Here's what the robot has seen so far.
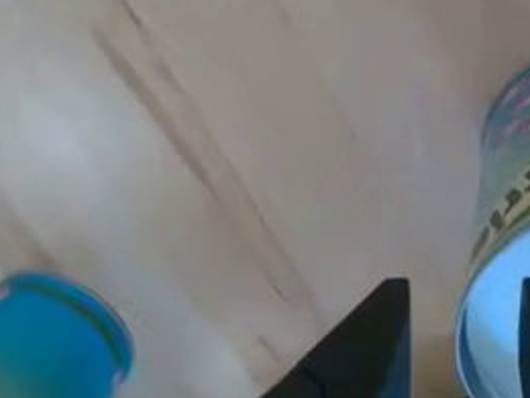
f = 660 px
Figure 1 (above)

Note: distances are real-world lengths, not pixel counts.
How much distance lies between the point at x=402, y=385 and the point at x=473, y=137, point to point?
14.5cm.
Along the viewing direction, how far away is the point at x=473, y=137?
20.2cm.
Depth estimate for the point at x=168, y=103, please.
23.8cm.
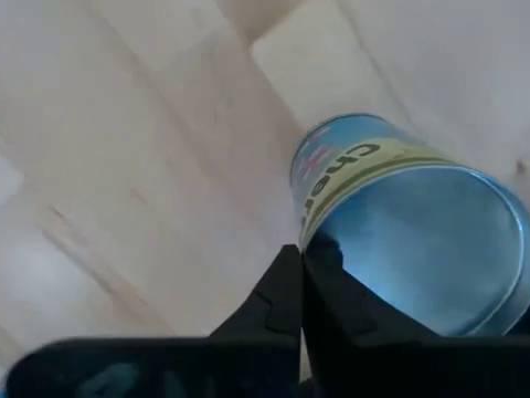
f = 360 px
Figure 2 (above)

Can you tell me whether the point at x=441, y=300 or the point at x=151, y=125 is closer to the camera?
The point at x=441, y=300.
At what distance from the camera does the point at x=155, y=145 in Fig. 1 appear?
24.8cm.
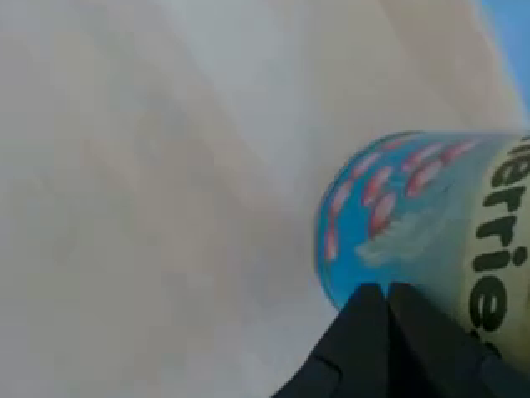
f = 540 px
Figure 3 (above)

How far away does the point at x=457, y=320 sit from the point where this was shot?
9.3cm.
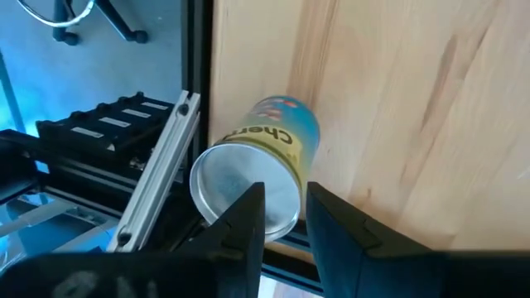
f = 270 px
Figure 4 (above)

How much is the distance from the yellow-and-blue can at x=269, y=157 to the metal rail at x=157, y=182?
12.7cm.
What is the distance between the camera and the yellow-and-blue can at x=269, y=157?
13.5cm.
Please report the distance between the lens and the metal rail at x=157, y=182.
22.1cm.
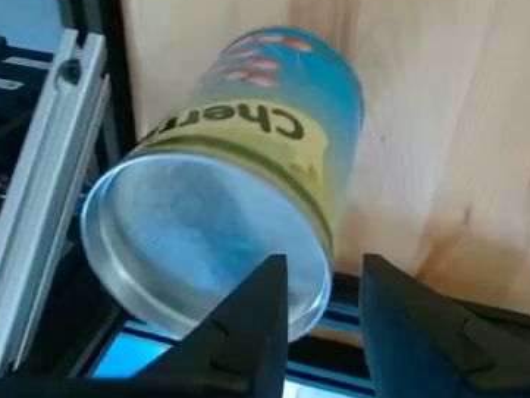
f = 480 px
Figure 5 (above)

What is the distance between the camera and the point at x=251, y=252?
12.5cm.
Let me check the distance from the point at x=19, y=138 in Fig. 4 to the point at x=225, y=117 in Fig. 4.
28.4cm.
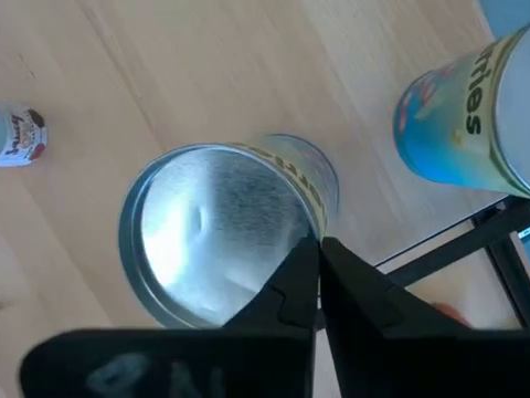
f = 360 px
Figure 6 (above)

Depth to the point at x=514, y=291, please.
35.9cm.
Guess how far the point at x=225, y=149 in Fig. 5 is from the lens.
10.3cm.
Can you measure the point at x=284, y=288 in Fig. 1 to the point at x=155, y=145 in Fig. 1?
7.2cm.
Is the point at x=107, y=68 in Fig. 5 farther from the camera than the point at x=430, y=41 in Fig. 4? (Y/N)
Y.
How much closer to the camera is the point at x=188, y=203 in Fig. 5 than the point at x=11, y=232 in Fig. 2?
9.4cm.
